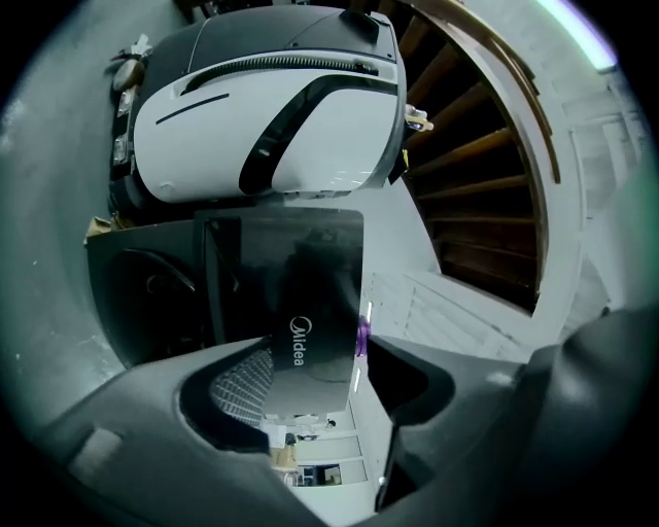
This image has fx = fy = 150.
Give the depth of the spot at pixel (257, 155) relative to the camera. (in meters)
~0.32 m
Any idea how far the spot at pixel (257, 155) is from the spot at pixel (380, 326) in meters?
~4.42 m
Does the spot at pixel (388, 266) or the spot at pixel (318, 188) sit farther from the camera?
the spot at pixel (388, 266)
